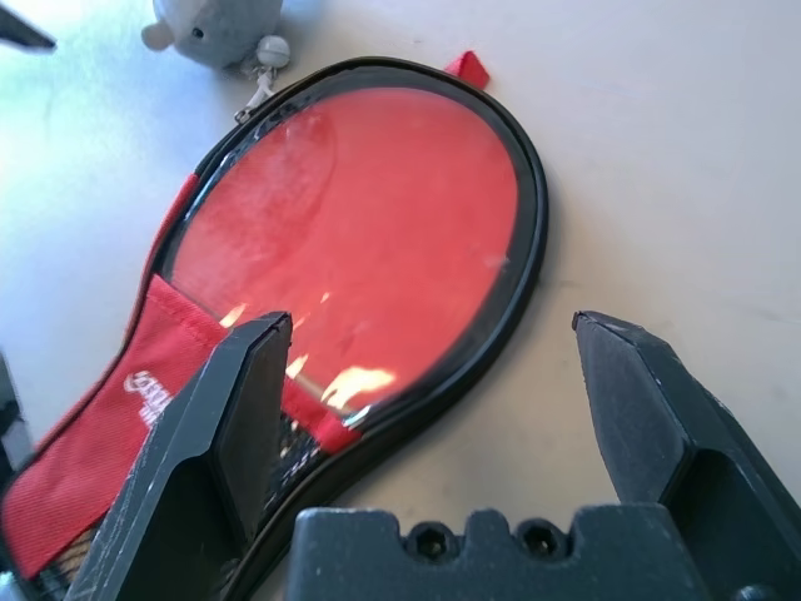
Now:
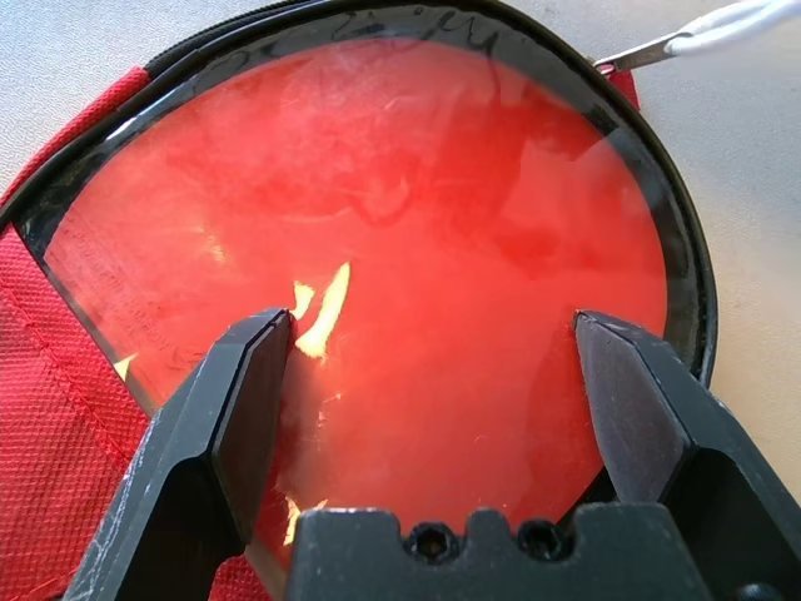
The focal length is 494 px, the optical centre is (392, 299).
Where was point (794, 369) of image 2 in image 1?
[599, 209]
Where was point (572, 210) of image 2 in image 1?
[442, 172]
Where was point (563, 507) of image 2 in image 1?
[466, 323]
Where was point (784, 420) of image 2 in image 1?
[597, 239]
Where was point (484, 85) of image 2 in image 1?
[379, 126]
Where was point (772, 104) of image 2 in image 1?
[558, 65]
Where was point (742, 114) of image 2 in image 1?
[540, 78]
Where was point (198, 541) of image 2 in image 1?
on the gripper
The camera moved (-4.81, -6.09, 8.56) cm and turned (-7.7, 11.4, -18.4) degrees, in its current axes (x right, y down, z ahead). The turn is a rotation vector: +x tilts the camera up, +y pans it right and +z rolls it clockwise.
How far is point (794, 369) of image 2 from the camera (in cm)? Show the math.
In image 1: (599, 209)
Lens distortion: small
Without the rotation = (599, 209) rotated by (7.7, -11.4, 18.4) degrees = (523, 200)
Disparity in x = 523 - 794 = -271 px
Pixels from centre = 523 - 392 = 131 px
Depth = (focal length * move right - pixels from centre * move ahead) / disparity = (494 * (-4.81) - 131 * 8.56) / (-271) = (-2376.14 - 1121.36) / (-271) = -3497.5 / (-271) = 12.9 cm
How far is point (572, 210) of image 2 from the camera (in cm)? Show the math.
In image 1: (442, 172)
Lens distortion: small
Without the rotation = (442, 172) rotated by (7.7, -11.4, 18.4) degrees = (395, 108)
Disparity in x = 395 - 572 = -177 px
Pixels from centre = 395 - 392 = 3 px
Depth = (focal length * move right - pixels from centre * move ahead) / disparity = (494 * (-4.81) - 3 * 8.56) / (-177) = (-2376.14 - 25.68) / (-177) = -2401.82 / (-177) = 13.6 cm
